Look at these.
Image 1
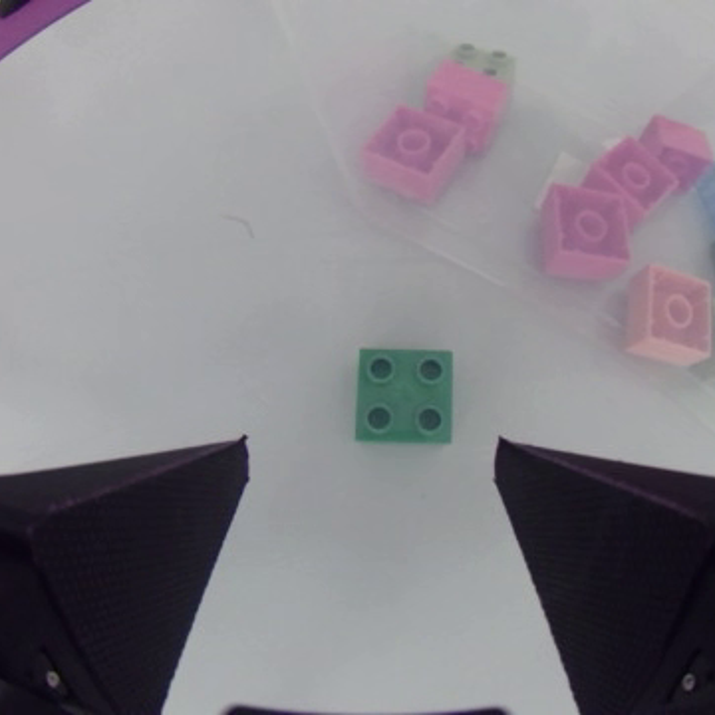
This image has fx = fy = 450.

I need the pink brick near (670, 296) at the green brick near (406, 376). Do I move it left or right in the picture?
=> Left
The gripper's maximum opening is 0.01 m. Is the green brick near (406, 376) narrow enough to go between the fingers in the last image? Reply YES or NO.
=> NO
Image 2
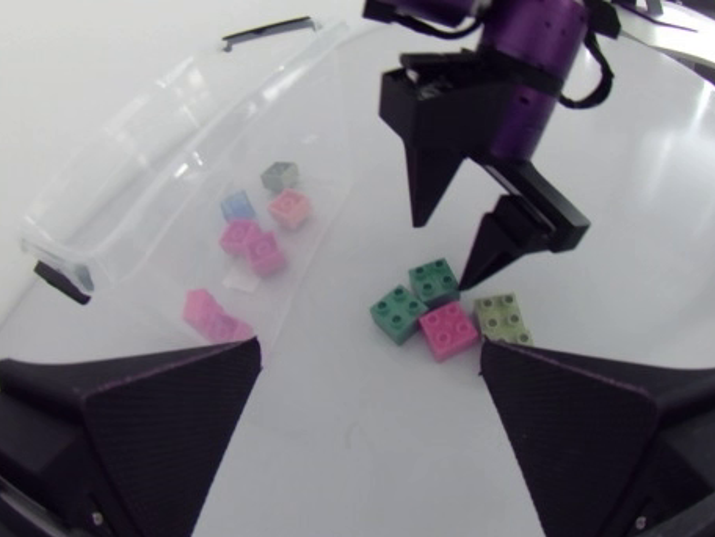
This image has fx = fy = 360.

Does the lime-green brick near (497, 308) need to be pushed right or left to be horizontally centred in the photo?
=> Left
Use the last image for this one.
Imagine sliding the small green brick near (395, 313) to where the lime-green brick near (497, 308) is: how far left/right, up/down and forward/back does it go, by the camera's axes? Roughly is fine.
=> 0.07 m right; 0.00 m up; 0.01 m back
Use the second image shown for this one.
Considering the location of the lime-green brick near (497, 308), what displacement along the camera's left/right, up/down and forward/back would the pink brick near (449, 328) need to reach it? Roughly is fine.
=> 0.04 m right; 0.01 m up; 0.00 m forward
